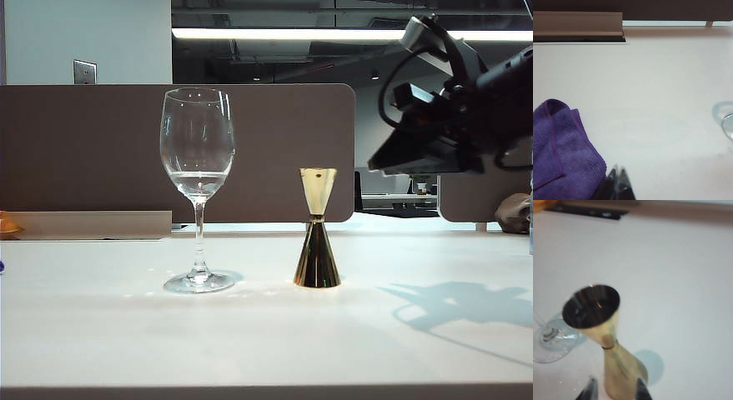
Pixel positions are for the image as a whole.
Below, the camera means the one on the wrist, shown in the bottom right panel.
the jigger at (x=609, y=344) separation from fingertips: 7 cm
